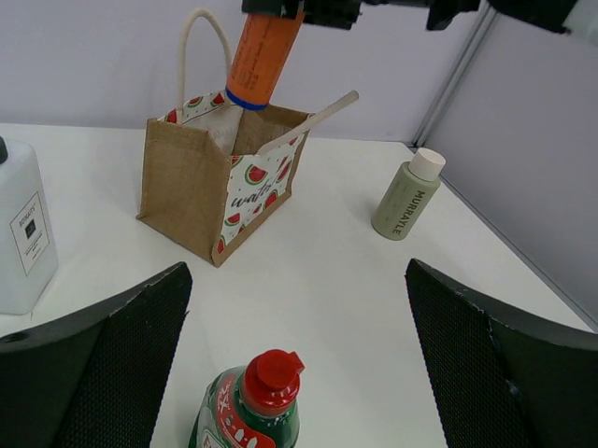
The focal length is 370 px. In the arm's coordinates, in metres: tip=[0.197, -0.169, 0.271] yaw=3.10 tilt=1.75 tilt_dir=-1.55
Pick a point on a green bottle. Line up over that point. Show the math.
Green bottle: pixel (252, 411)
Going straight down, the gripper lands at: (264, 353)
Gap right in the picture ≈ 0.001 m
Gap up in the picture ≈ -0.020 m
Picture right, in the arm's axes = (cos(yaw), sin(yaw)) = (cos(3.10), sin(3.10)) = (-0.999, 0.042)
Picture up, in the arm's axes = (-sin(yaw), cos(yaw)) = (-0.042, -0.999)
Move = gap right · picture right + gap up · picture up = 0.001 · (-0.999, 0.042) + (-0.020) · (-0.042, -0.999) = (0.000, 0.020) m
Target = tip + move = (0.197, -0.169) + (0.000, 0.020) = (0.197, -0.149) m
Length of the move = √(0.000² + 0.020²) = 0.02000 m
Lined up already (within 0.02 m)? 0.02000 ≥ 0.02, so no
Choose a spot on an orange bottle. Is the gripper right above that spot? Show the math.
Orange bottle: pixel (262, 56)
Going straight down, the gripper lands at: (264, 353)
Gap right in the picture ≈ -0.040 m
Gap up in the picture ≈ 0.305 m
Picture right, in the arm's axes = (cos(yaw), sin(yaw)) = (cos(3.10), sin(3.10)) = (-0.999, 0.042)
Picture up, in the arm's axes = (-sin(yaw), cos(yaw)) = (-0.042, -0.999)
Move = gap right · picture right + gap up · picture up = -0.040 · (-0.999, 0.042) + 0.305 · (-0.042, -0.999) = (0.027, -0.306) m
Target = tip + move = (0.197, -0.169) + (0.027, -0.306) = (0.224, -0.475) m
Length of the move = √(0.027² + (-0.306)²) = 0.307 m
Lined up (within 0.02 m)? 0.307 ≥ 0.02, so no
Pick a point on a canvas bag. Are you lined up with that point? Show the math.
Canvas bag: pixel (187, 196)
Going straight down, the gripper lands at: (264, 353)
Gap right in the picture ≈ -0.093 m
Gap up in the picture ≈ 0.263 m
Picture right, in the arm's axes = (cos(yaw), sin(yaw)) = (cos(3.10), sin(3.10)) = (-0.999, 0.042)
Picture up, in the arm's axes = (-sin(yaw), cos(yaw)) = (-0.042, -0.999)
Move = gap right · picture right + gap up · picture up = -0.093 · (-0.999, 0.042) + 0.263 · (-0.042, -0.999) = (0.082, -0.267) m
Target = tip + move = (0.197, -0.169) + (0.082, -0.267) = (0.279, -0.436) m
Length of the move = √(0.082² + (-0.267)²) = 0.279 m
Lined up (within 0.02 m)? 0.279 ≥ 0.02, so no
